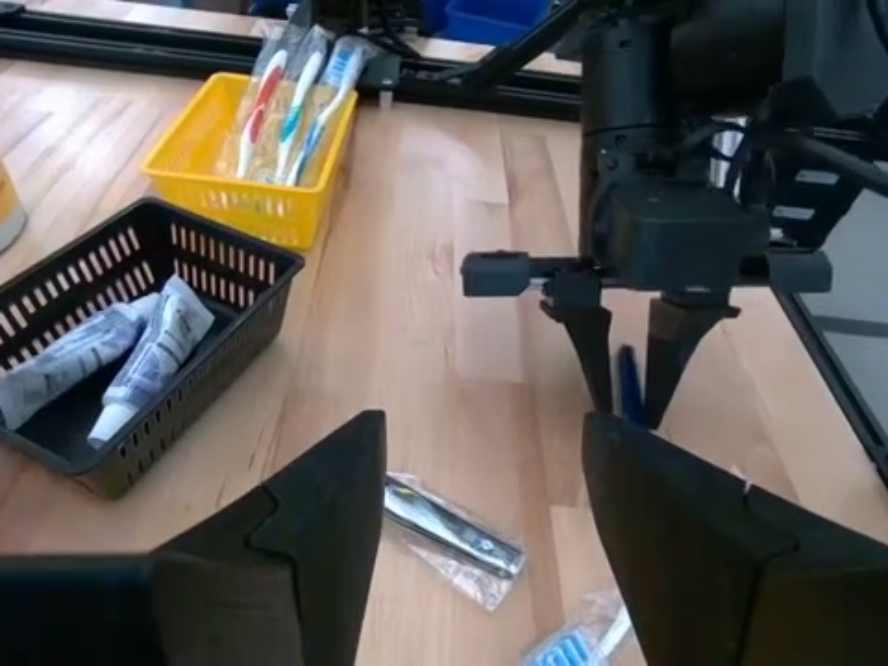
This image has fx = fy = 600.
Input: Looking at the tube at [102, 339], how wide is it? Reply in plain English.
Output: Width-wise, the tube at [102, 339] comes in at 2.3 cm.
